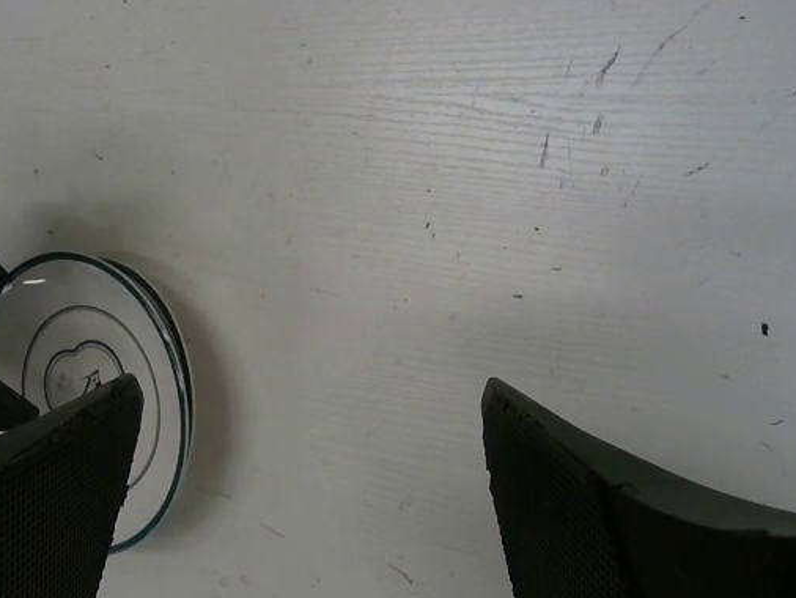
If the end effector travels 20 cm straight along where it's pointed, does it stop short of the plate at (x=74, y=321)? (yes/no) No.
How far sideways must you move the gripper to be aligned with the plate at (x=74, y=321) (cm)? Estimate: 16.1 cm to the left.
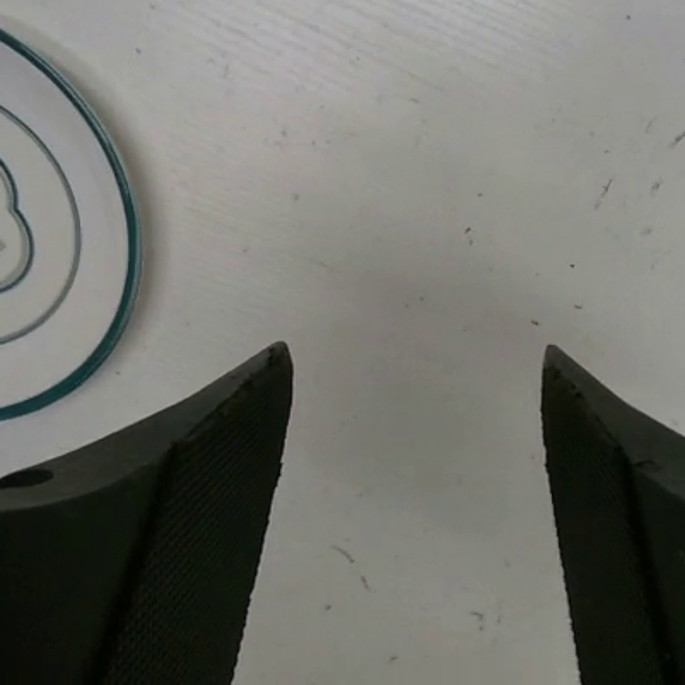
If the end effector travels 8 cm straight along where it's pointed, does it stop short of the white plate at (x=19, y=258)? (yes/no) Yes.
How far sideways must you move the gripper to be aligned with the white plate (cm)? Estimate: 18.9 cm to the left.
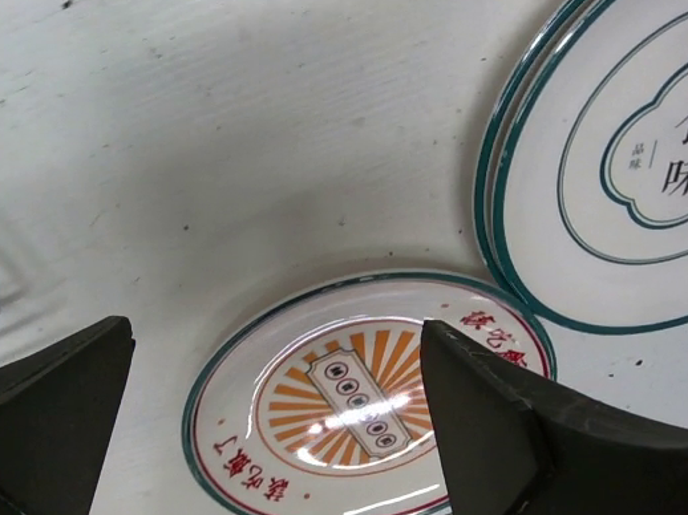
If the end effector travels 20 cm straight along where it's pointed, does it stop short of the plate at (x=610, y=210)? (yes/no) No.
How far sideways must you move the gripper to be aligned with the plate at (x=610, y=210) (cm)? Estimate: 15.8 cm to the right.
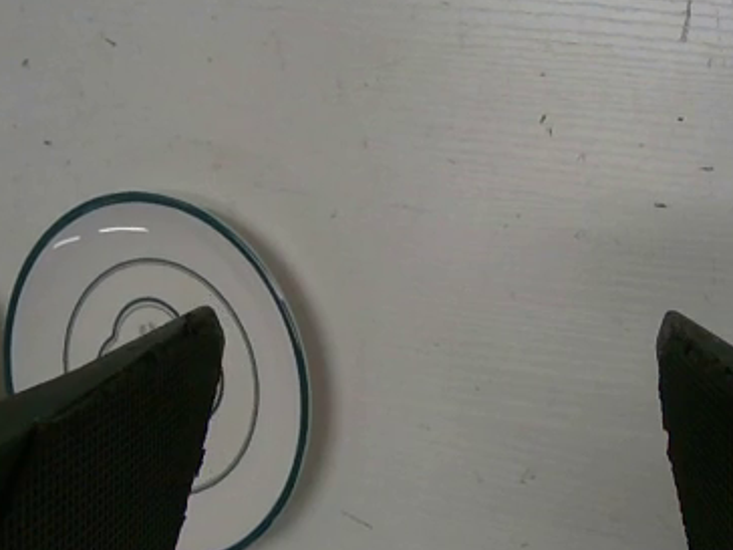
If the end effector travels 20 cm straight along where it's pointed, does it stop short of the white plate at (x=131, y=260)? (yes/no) No.
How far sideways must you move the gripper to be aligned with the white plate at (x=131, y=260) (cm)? Estimate: 16.4 cm to the left.
